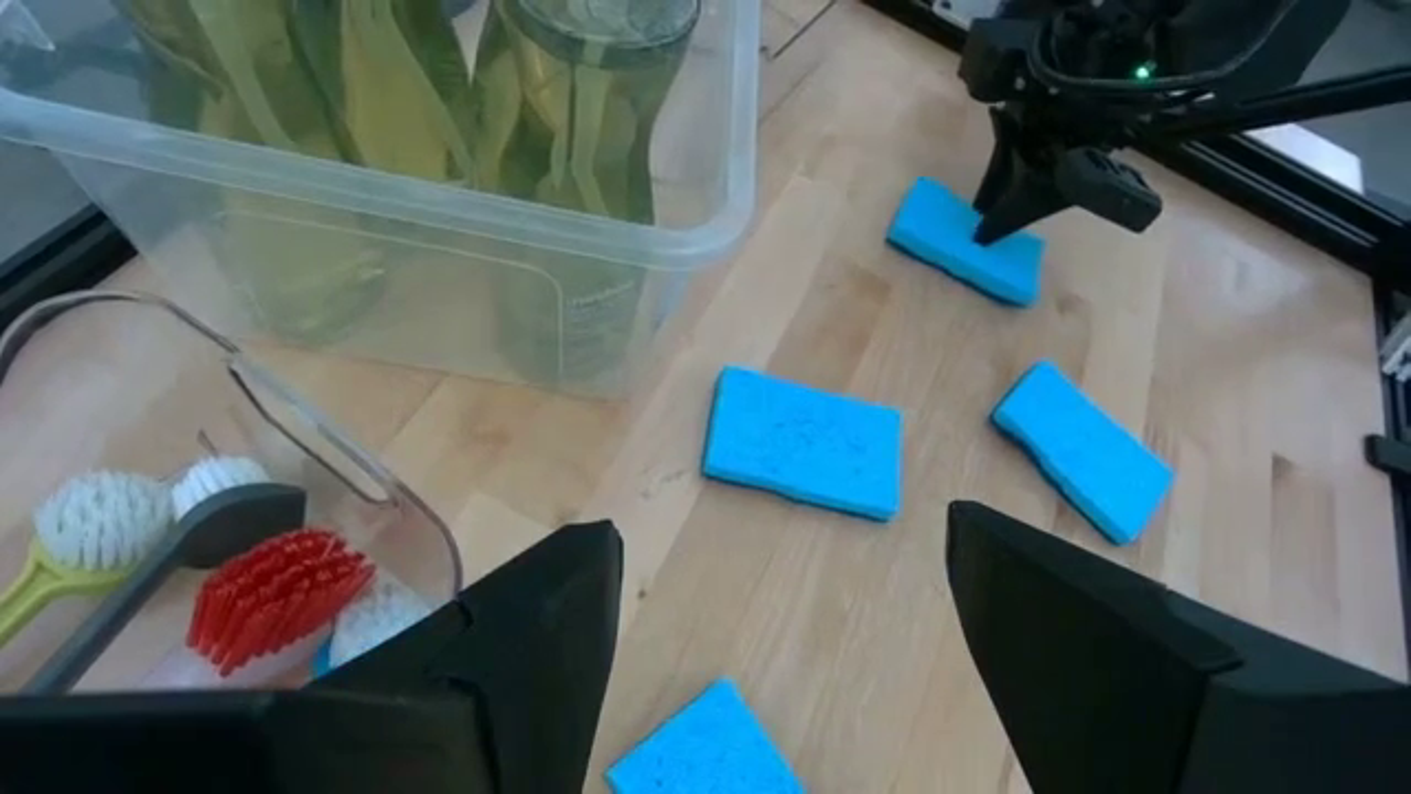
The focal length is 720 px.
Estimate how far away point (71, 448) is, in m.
0.304
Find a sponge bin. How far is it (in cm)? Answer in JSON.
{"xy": [135, 393], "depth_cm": 32.1}
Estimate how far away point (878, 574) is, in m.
0.367
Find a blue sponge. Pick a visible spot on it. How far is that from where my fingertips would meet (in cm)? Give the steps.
Where the fingertips would meet: at (777, 528), depth: about 11.0 cm
Blue sponge: at (1110, 475), depth: about 41.4 cm
Forward = object depth - fingertip depth = 41.4 - 11.0 = 30.4 cm
Right of the fingertips: about 22.3 cm
Down from the fingertips: about 2.3 cm
Distance = sqrt(forward^2 + right^2 + down^2) = sqrt(30.4^2 + 22.3^2 + 2.3^2) = 37.8 cm
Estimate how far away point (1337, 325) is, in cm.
57.0
